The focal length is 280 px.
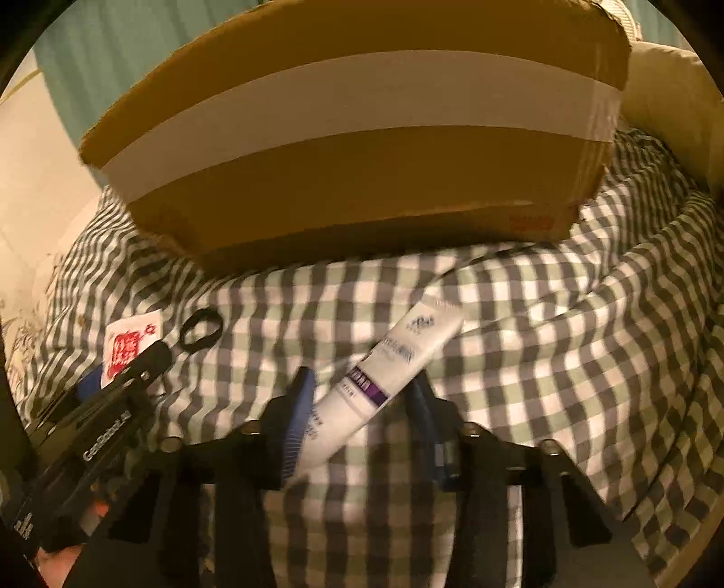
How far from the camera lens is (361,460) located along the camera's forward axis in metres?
0.12

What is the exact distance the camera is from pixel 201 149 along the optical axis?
0.321ft

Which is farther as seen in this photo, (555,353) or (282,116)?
(555,353)

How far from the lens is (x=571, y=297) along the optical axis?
12.4 centimetres

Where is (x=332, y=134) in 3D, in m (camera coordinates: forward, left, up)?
(0.099, 0.008, 0.072)

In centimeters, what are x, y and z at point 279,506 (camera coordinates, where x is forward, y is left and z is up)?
(10.9, 3.5, -9.6)

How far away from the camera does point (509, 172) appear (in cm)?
10.7

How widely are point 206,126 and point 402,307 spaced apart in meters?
0.13

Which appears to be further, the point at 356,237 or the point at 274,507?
the point at 356,237

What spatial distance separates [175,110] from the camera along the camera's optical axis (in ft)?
0.26

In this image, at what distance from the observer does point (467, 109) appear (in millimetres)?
84

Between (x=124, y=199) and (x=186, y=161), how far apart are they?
5.5 centimetres

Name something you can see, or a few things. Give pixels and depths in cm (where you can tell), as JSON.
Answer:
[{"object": "cloth", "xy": [565, 339], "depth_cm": 11.7}, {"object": "beige cushion", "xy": [673, 100]}, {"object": "purple band", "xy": [367, 387]}, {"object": "sachet", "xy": [129, 346]}]

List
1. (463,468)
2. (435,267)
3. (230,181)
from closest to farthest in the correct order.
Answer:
1. (463,468)
2. (230,181)
3. (435,267)

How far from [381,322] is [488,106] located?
111 millimetres

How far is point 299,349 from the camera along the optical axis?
0.465 ft

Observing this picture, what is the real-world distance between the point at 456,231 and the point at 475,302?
0.04 metres

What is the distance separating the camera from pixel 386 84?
7.9 cm
